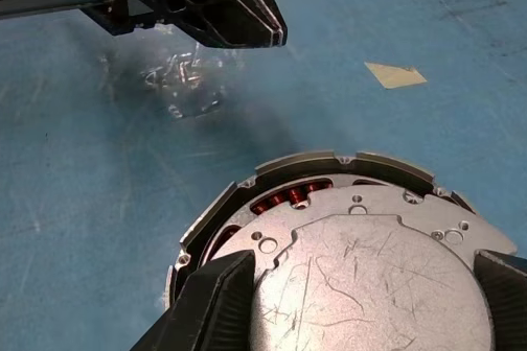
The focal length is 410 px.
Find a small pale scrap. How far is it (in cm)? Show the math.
Pixel: (391, 76)
Edges: (373, 74), (426, 80)
Apparent size = √((426 − 373)² + (80 − 74)²) = 53 px
Actual size ≈ 2.9 cm
Distance from the camera = focal length × actual size ÷ apparent size = 410 × 2.9 ÷ 53 = 22.4 cm
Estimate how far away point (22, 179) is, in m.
0.18
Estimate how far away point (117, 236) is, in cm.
15.8
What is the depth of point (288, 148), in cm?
19.1
